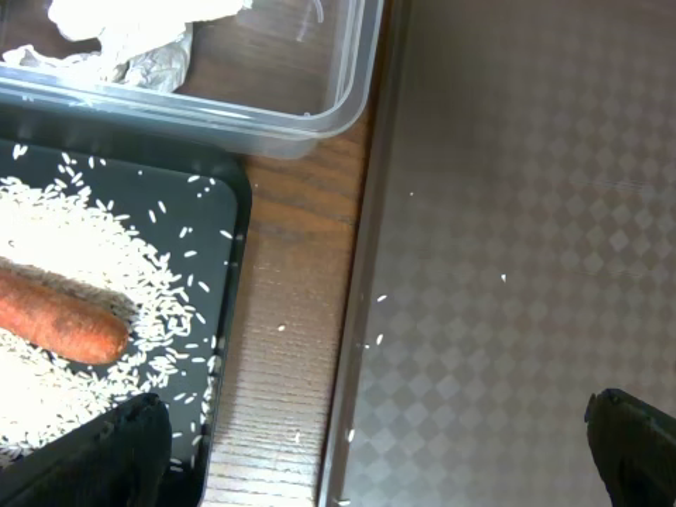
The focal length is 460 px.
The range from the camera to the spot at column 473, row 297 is 27.6 centimetres.
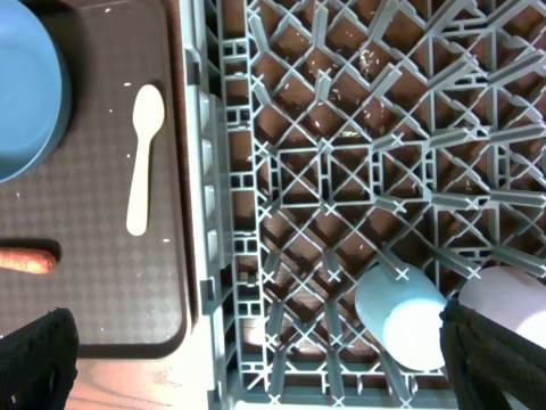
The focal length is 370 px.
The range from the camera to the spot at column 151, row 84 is 39.0 centimetres.
